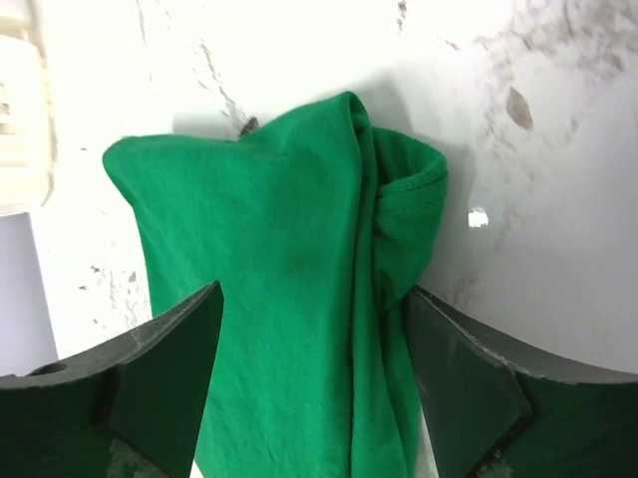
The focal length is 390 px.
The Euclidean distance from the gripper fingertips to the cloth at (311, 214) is 0.032 m.
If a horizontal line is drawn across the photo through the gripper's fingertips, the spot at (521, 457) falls below it.
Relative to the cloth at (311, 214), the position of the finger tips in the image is lower.
